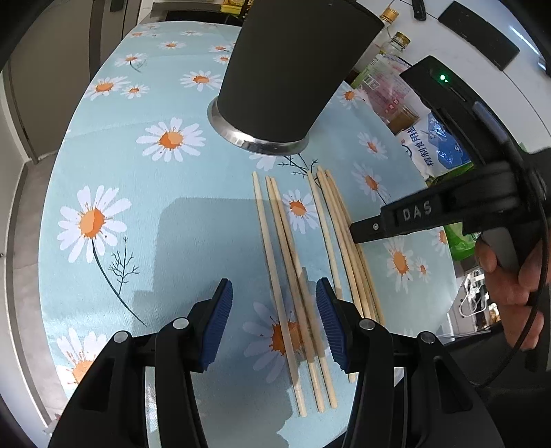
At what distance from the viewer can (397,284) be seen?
0.19 meters

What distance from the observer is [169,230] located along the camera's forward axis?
0.430 feet

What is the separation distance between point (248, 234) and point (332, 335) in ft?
0.31

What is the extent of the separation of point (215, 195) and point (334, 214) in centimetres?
11.0

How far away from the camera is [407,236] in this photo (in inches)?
9.28

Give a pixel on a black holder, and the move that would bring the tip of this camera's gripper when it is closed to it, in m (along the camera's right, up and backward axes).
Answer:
[289, 69], offset (0.010, 0.155, 0.005)

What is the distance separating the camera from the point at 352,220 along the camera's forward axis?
8.04 inches

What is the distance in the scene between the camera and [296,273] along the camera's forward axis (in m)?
0.15

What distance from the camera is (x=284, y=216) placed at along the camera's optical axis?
0.17 metres

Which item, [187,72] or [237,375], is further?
[187,72]

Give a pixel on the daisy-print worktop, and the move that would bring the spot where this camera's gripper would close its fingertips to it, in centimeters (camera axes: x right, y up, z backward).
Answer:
(138, 207), offset (-9.8, 5.1, 0.3)

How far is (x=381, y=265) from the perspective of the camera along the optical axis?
19.4cm

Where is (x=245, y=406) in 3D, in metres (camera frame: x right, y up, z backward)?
(-0.020, -0.111, -0.099)

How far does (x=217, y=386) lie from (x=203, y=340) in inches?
2.27

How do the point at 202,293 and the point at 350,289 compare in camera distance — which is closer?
the point at 202,293

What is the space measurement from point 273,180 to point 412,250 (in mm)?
193

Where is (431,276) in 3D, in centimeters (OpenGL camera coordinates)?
(20.9, -6.2, -22.7)

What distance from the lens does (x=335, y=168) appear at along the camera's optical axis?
9.14 inches

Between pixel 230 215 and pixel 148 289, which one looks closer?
pixel 148 289
